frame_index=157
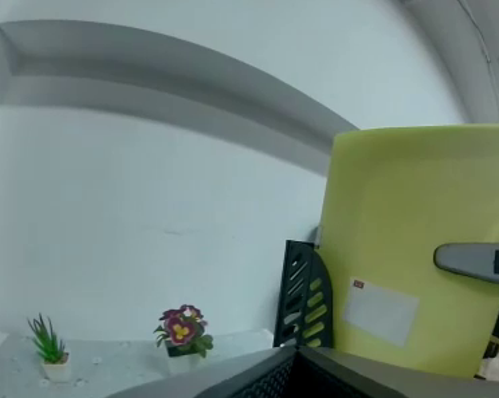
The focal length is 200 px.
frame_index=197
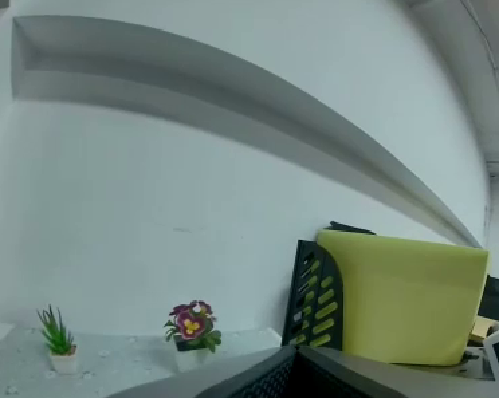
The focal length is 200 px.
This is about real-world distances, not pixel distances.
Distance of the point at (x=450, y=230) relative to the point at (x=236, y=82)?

Best guess: 90.2 inches.

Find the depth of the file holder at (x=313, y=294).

About 10.2 inches.

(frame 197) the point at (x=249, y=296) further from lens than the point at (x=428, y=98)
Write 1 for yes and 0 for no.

0

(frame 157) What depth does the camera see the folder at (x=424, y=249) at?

Looks like 5.8 inches.

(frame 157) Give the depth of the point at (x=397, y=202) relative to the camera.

I'd say 7.3 inches.

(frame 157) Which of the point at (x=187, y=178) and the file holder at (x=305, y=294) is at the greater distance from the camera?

The point at (x=187, y=178).

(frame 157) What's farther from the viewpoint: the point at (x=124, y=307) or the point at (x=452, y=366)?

I'd go with the point at (x=124, y=307).

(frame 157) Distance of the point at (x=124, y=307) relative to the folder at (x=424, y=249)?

25.5 inches or so.

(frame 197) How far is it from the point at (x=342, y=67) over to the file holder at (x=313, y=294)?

approx 30.1 inches

